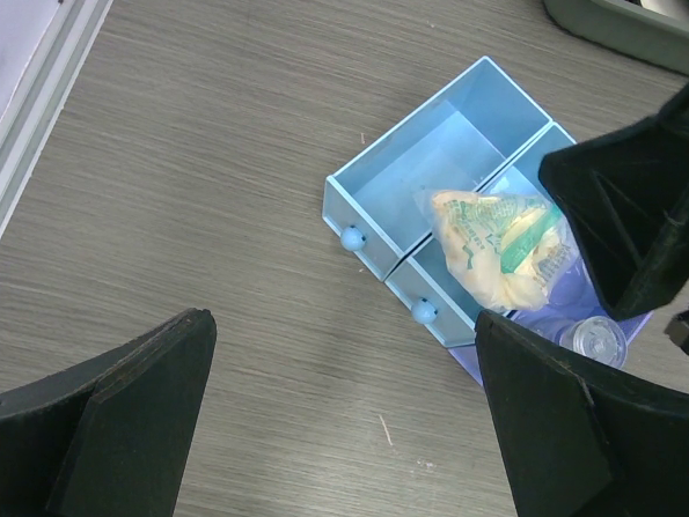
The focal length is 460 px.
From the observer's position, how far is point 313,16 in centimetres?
42.6

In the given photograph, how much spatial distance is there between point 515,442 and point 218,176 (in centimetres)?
32.0

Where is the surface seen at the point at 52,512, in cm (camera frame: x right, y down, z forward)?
(-4.5, 4.0, 7.0)

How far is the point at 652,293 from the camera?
0.449 feet

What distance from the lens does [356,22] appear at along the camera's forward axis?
1.411 ft

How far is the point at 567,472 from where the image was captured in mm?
87

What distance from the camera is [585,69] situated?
45.1 centimetres

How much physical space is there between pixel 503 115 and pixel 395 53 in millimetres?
124

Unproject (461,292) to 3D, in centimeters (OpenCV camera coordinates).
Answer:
(9.5, 2.7, 36.6)

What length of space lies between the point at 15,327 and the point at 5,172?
0.436 feet

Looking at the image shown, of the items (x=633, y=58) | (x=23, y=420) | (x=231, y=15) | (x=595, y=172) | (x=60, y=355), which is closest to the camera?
(x=23, y=420)

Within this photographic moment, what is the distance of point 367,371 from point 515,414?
242 millimetres

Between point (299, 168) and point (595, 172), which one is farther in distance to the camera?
point (299, 168)

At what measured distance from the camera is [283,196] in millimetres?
377

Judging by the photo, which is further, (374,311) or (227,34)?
(227,34)

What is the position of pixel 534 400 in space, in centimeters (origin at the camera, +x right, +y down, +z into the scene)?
(4.4, 3.3, 10.3)

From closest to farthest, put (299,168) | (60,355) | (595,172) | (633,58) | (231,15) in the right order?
1. (595,172)
2. (60,355)
3. (299,168)
4. (231,15)
5. (633,58)

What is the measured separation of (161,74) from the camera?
1.284ft

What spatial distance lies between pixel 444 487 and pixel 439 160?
266 millimetres

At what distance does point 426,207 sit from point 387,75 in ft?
0.578

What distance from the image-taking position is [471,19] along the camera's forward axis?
0.448m

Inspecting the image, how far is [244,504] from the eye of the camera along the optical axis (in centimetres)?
31.6

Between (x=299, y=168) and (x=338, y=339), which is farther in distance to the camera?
(x=299, y=168)
